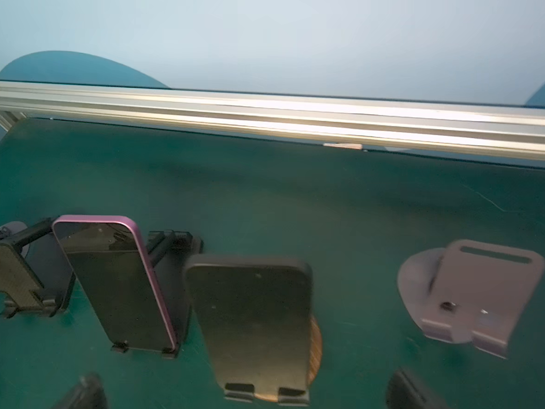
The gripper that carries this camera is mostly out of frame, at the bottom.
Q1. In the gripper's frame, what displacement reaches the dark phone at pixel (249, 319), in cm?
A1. The hand-frame displacement from the fingertips to the dark phone at pixel (249, 319) is 0.8 centimetres to the right, 5.9 centimetres down and 8.5 centimetres forward.

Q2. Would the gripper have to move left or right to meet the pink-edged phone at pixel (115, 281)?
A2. I'd say left.

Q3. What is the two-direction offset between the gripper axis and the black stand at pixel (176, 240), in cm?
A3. To center the black stand at pixel (176, 240) on the tool axis, the gripper moves 7.0 centimetres to the left and 10.5 centimetres down.

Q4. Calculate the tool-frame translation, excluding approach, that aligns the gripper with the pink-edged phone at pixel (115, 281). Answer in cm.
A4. Shift 10.4 centimetres to the left and 8.3 centimetres down.

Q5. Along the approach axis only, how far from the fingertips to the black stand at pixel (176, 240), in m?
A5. 0.248 metres in the pointing direction.

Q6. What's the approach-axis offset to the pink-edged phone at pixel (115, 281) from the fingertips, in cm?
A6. Approx. 15.2 centimetres.

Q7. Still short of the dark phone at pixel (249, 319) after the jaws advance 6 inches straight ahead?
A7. nope

